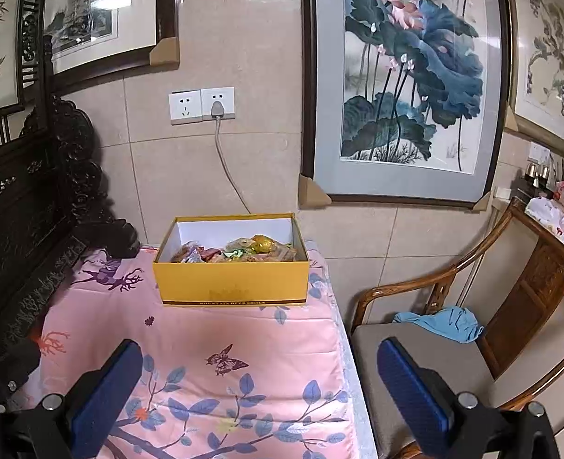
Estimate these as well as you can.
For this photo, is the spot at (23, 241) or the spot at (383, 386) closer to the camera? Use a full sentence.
Weighing the spot at (23, 241) against the spot at (383, 386) for camera distance, the nearer is the spot at (23, 241).
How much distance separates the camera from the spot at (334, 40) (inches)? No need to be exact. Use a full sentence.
Relative to the camera, the spot at (334, 40) sits at a depth of 23 inches.
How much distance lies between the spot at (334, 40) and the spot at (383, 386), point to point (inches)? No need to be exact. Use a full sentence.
The distance from the spot at (334, 40) to the spot at (383, 386) is 36 inches.
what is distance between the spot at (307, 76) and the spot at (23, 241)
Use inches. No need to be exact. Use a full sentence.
The real-world distance between the spot at (307, 76) and the spot at (23, 241) is approximately 31 inches.
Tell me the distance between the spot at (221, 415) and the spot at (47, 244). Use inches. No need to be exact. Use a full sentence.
The vector from the spot at (221, 415) to the spot at (47, 244) has a length of 24 inches.
